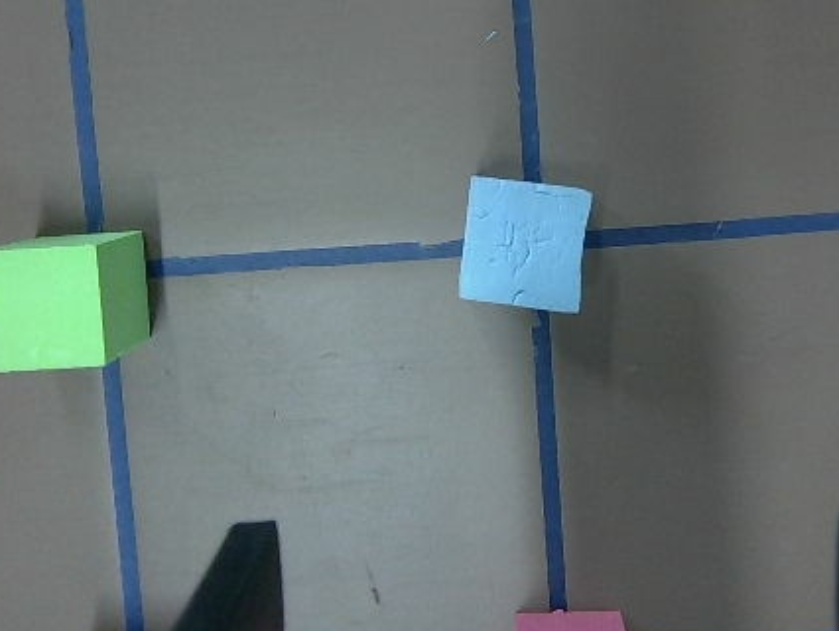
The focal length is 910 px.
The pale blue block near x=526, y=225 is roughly 5.8 cm across.
